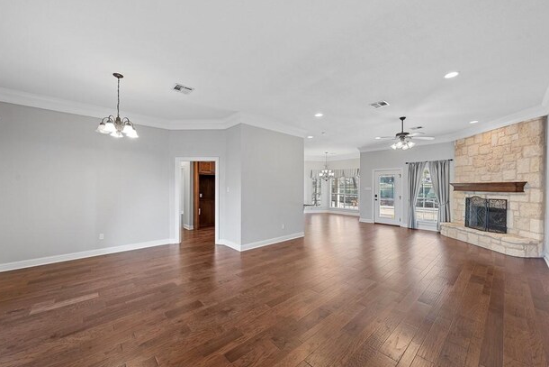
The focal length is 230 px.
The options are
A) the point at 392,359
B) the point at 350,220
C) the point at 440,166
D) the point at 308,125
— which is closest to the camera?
the point at 392,359

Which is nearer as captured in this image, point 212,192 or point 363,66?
point 363,66

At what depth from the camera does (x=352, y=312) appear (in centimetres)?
259

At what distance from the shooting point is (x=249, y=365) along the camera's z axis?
72.0 inches

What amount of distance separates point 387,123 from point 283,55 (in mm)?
3973

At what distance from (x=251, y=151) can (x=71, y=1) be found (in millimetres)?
3533

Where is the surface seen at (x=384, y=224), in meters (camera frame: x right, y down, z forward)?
(4.25, 1.56, 8.71)

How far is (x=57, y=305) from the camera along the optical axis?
279 cm

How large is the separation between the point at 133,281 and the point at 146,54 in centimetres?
315

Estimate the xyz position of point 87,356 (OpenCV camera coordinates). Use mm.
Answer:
(-1594, 1477, 1948)

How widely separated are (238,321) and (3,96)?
5.23 metres

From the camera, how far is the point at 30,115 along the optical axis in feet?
13.3

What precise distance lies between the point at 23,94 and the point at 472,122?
9.32 m

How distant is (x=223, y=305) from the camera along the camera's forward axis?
109 inches

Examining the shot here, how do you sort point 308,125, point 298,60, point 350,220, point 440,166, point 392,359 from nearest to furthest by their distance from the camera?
1. point 392,359
2. point 298,60
3. point 308,125
4. point 440,166
5. point 350,220

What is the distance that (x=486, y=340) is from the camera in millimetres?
2103

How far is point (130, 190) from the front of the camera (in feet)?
16.6

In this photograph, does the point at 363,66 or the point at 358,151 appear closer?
the point at 363,66

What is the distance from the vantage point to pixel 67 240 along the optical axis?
4354 millimetres

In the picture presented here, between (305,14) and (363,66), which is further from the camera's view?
(363,66)

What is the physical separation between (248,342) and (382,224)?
7.97 metres

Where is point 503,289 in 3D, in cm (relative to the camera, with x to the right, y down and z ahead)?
(320, 148, 314)

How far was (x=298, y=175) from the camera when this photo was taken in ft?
20.6
